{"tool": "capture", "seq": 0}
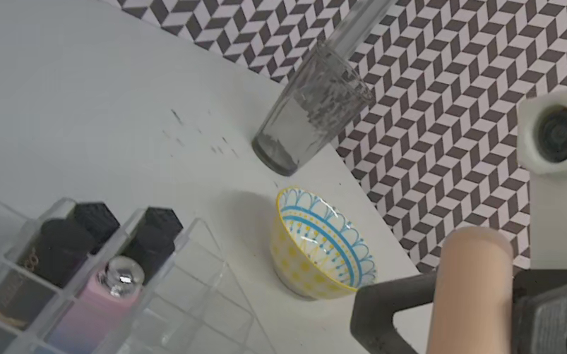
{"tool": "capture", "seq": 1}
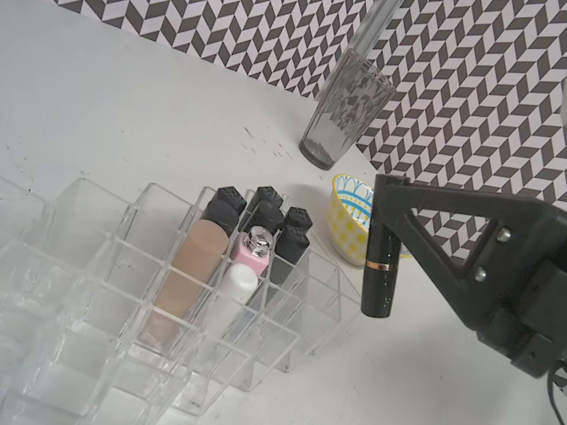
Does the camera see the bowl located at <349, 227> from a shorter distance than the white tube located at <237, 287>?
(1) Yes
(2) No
2
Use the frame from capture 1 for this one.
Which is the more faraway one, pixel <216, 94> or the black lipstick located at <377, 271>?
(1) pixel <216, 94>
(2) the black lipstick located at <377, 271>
1
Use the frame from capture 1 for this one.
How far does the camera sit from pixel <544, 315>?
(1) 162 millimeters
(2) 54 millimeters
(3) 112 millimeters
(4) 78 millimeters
1
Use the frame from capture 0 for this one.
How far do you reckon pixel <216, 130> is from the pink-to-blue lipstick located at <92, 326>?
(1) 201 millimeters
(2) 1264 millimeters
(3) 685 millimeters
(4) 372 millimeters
4
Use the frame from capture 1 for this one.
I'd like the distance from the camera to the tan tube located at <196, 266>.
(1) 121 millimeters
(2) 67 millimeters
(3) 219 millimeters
3
